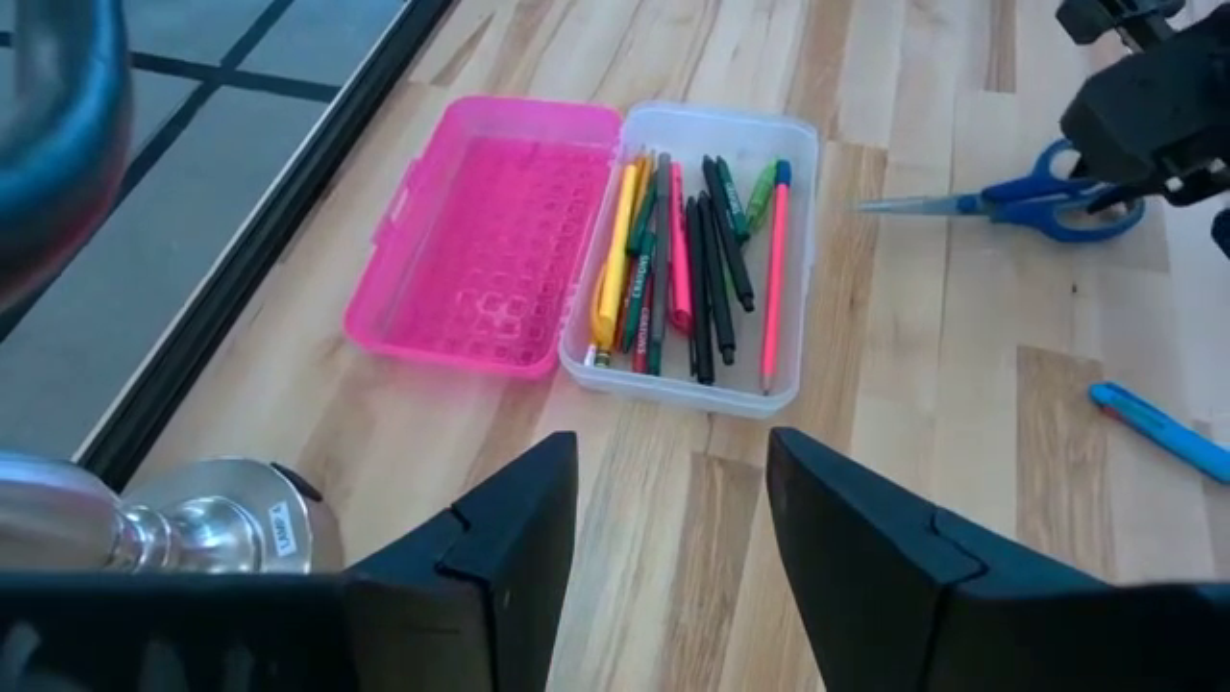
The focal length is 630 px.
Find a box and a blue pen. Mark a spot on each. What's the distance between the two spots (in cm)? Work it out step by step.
Box: at (492, 233), depth ≈ 43.2 cm
Blue pen: at (1125, 406), depth ≈ 33.7 cm
Gap in the image plane ≈ 38.2 cm
Depth gap = 43.2 − 33.7 = 9.5 cm
Straight-line distance = √(gap in the image plane² + depth gap²) = √(38.2² + 9.5²) = 39.4 cm
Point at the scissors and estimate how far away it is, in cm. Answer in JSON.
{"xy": [1044, 200], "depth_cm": 39.7}
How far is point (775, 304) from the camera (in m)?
0.386
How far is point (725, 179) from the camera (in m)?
0.427
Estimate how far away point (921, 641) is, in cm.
6.1
